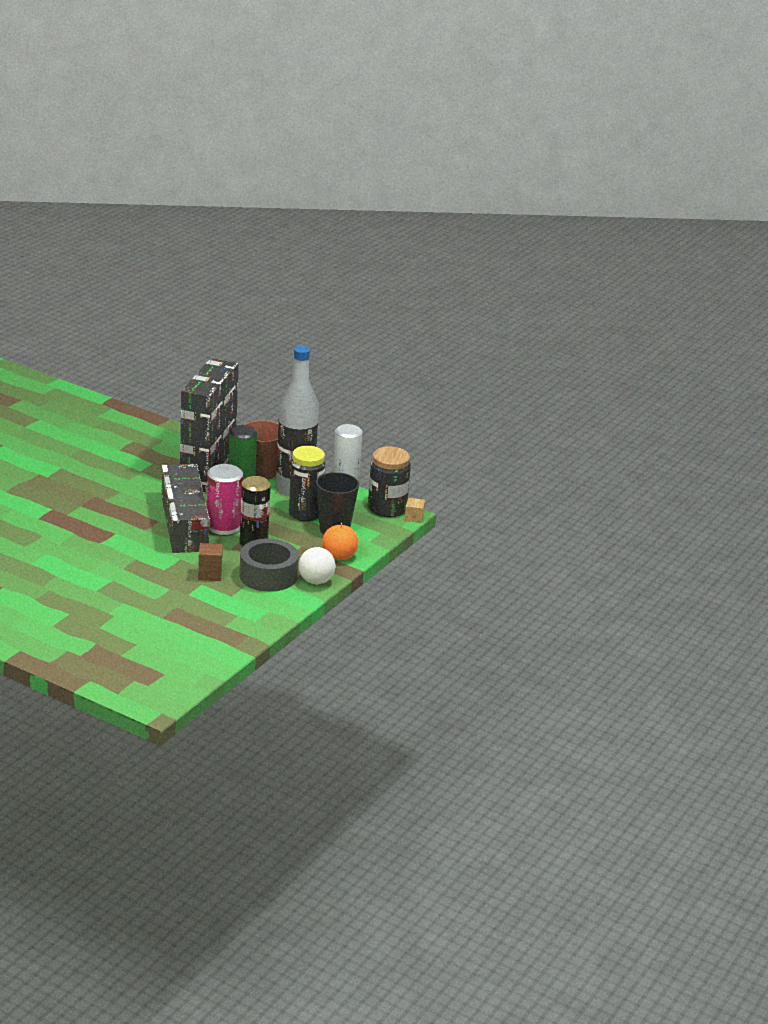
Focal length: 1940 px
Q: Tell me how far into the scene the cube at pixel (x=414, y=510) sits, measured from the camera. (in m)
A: 3.73 m
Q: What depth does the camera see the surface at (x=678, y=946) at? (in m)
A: 3.73 m
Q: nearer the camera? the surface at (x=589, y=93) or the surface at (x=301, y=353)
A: the surface at (x=301, y=353)
